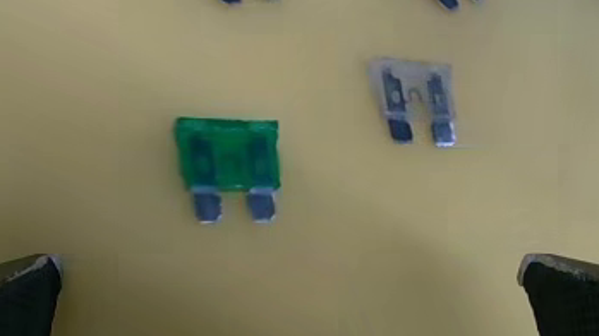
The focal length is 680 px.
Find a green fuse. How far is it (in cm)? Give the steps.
Location: (229, 158)
Endpoints: (179, 169), (280, 169)
Size in the image = 280 - 179 = 101 px
Actual size ≈ 1.8 cm
Distance from the camera = focal length * actual size / size in the image = 680 * 1.8 / 101 = 12.1 cm
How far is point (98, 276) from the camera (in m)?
0.108
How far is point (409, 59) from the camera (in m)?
0.150
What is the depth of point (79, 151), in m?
0.117
